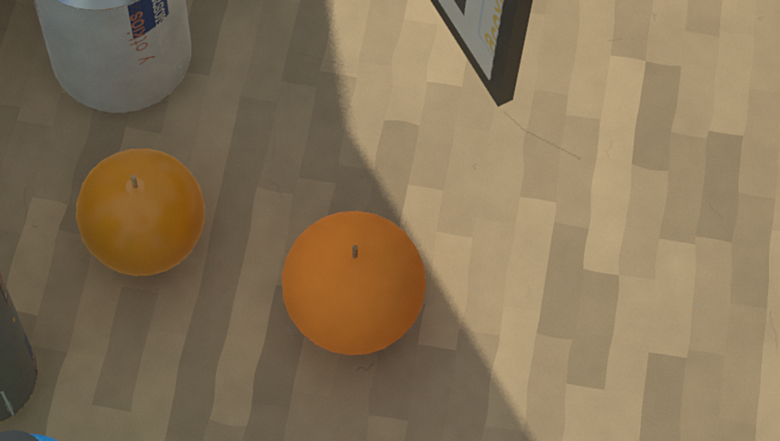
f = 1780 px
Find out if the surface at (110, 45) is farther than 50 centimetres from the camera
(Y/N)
Y.

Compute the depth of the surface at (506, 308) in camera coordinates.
89.4 centimetres.

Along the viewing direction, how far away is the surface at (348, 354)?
85.6 centimetres.

